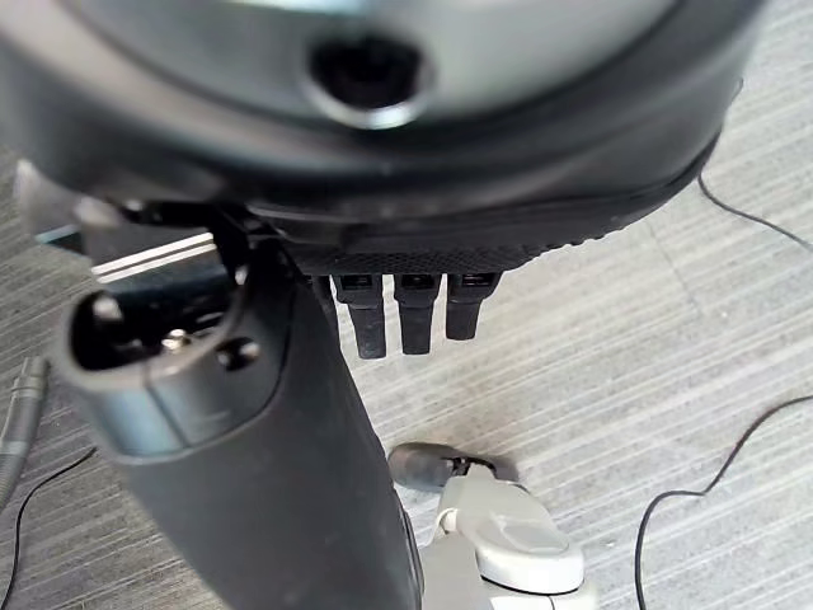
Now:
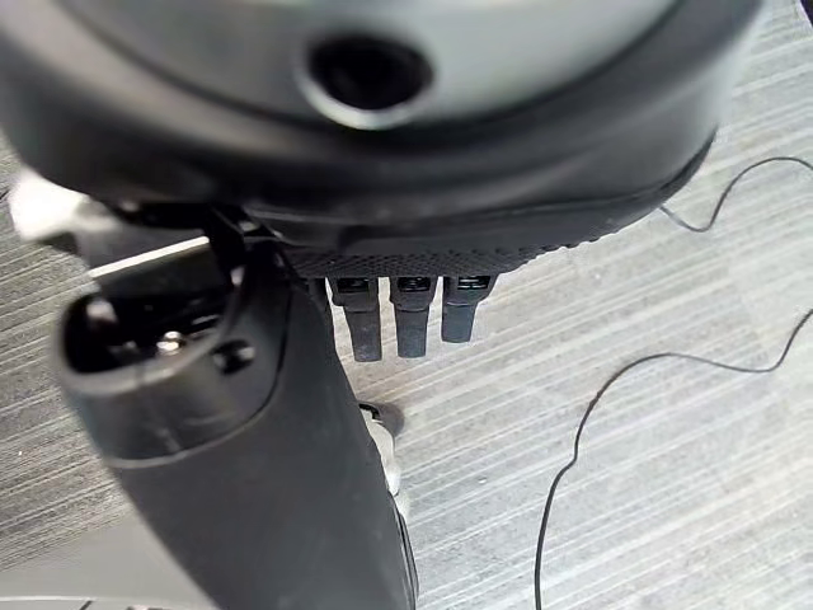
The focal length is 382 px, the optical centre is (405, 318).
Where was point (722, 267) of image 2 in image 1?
out of view
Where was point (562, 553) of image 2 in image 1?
out of view
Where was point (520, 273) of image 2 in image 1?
[634, 314]
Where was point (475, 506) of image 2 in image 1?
[605, 572]
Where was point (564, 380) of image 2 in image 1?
[697, 430]
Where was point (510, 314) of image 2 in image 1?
[627, 358]
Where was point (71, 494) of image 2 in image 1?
hidden
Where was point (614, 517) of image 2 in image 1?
[767, 587]
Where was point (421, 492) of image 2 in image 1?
hidden
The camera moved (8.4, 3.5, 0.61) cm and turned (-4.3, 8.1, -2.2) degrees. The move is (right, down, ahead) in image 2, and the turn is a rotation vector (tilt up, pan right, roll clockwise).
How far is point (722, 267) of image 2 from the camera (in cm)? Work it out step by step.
In image 1: out of view, so can't triangulate
Depth by eye ≈ 69.5 cm
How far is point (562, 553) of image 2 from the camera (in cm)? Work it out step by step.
In image 1: out of view, so can't triangulate
Depth by eye ≈ 62.9 cm
